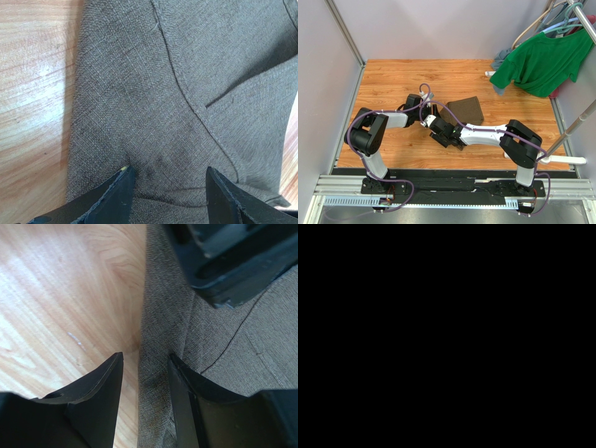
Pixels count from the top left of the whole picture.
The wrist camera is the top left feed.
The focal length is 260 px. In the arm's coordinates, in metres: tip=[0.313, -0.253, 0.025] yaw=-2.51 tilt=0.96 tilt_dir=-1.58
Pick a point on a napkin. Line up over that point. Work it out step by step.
Napkin: pixel (186, 86)
Where the gripper would land: (147, 166)
Offset right in the picture ≈ 0.031 m
Offset up in the picture ≈ 0.052 m
Picture right, in the arm's axes = (cos(yaw), sin(yaw)) = (cos(-2.51), sin(-2.51)) = (-0.807, -0.590)
Picture up, in the arm's axes = (-sin(yaw), cos(yaw)) = (0.590, -0.807)
Move = offset right × picture right + offset up × picture up = 0.031 × (-0.807, -0.590) + 0.052 × (0.590, -0.807) = (0.006, -0.060) m
Goal = tip + move = (0.313, -0.253) + (0.006, -0.060) = (0.319, -0.313) m
Length of the move = √(0.006² + (-0.060)²) = 0.060 m
Lined up to begin with (within 0.02 m)? 0.060 ≥ 0.02, so no
